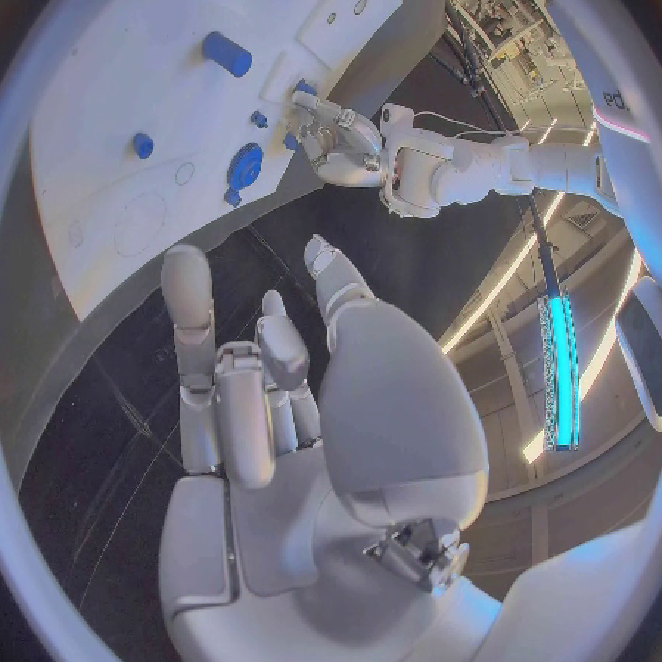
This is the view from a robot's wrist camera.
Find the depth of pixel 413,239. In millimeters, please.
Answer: 977
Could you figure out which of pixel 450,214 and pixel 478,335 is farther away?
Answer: pixel 478,335
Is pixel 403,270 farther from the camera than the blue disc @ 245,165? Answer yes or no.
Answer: Yes
